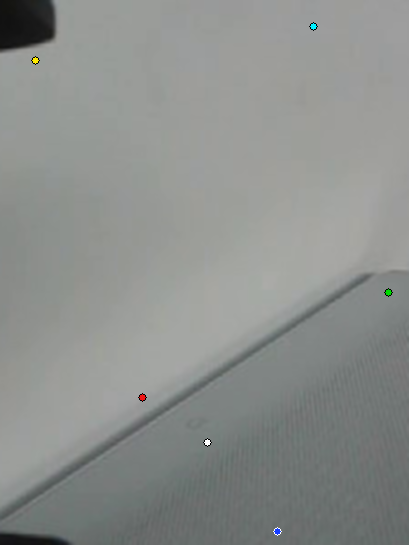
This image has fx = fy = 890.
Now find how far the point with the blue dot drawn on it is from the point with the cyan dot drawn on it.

31.0cm

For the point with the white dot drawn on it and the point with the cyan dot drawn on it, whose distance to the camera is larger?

the point with the cyan dot drawn on it

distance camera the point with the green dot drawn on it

52.0cm

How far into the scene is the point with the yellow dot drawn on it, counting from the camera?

40.8cm

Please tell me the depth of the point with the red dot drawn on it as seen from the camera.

45.5cm

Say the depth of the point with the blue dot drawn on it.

32.4cm

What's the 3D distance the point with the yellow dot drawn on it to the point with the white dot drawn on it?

19.0cm

